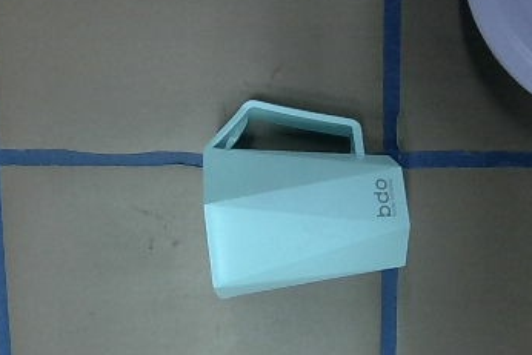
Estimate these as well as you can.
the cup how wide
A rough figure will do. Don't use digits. four inches
